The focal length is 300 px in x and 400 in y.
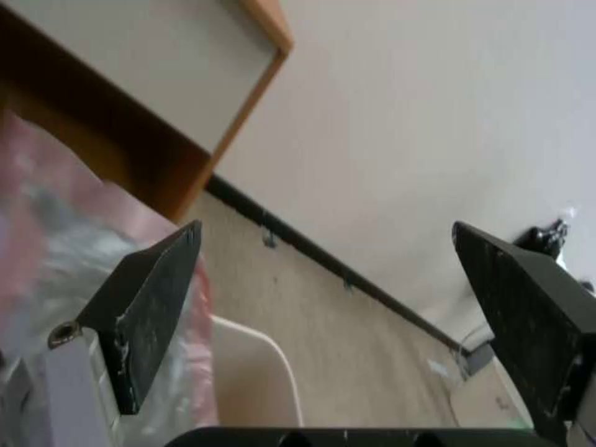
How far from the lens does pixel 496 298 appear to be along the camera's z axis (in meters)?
0.10

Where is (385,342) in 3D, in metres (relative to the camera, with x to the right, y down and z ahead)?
(0.371, 0.392, 1.333)

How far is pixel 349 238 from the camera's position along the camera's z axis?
1166mm

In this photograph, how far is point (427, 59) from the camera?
81.5cm

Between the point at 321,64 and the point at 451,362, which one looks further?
the point at 451,362

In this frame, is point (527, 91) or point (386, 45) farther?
point (527, 91)

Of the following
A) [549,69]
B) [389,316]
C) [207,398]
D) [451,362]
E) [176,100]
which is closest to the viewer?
[207,398]

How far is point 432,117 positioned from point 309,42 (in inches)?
17.51

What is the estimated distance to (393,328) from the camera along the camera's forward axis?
1.48 metres

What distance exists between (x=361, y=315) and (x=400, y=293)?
314 millimetres

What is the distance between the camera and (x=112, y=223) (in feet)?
0.66

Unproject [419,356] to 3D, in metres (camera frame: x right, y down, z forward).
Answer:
(0.611, 0.514, 1.563)

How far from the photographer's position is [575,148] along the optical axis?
1166 millimetres

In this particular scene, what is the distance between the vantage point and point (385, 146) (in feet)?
3.12

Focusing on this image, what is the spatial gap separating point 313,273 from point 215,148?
2.524 feet

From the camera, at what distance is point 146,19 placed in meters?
0.32

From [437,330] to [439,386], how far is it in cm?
27.8
